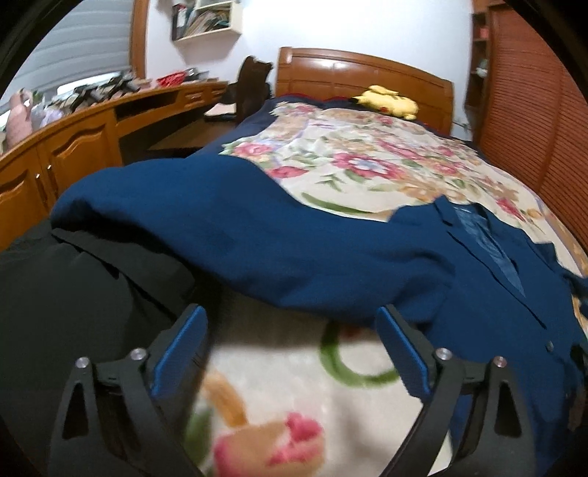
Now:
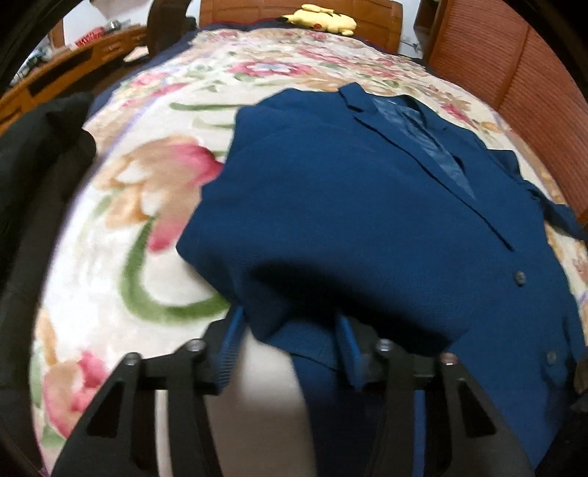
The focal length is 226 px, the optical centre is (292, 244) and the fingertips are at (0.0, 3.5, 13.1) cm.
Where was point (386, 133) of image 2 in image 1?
[468, 246]
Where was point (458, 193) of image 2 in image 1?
[514, 293]
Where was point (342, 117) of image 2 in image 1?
[440, 232]
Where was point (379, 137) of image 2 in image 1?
[465, 250]
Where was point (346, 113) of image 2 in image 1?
[442, 227]
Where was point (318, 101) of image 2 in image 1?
[424, 216]
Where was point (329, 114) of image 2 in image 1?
[432, 230]
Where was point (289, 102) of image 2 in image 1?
[409, 219]
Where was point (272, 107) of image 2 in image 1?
[400, 223]
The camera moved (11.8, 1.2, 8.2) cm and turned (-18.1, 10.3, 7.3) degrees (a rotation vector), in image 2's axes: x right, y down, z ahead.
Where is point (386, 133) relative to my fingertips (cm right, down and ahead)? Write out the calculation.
Same point in image 1: (468, 246)
Lens distortion: too large to triangulate
Depth: about 24.5 cm
Right of the camera: about 12.0 cm
Down from the camera: about -14.1 cm
From the fingertips = (right, down, depth) - fingertips = (12.0, -14.1, 24.5) - (0.0, 3.5, 13.1) = (12.0, -17.6, 11.4) cm
Between the fingers? no
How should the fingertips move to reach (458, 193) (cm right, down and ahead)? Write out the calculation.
Same point in image 1: (514, 293)
Lens distortion: too large to triangulate
Depth: about 20.1 cm
Right of the camera: about 18.9 cm
Down from the camera: about -5.7 cm
From the fingertips = (right, down, depth) - fingertips = (18.9, -5.7, 20.1) - (0.0, 3.5, 13.1) = (18.9, -9.2, 7.0) cm
Between the fingers? no
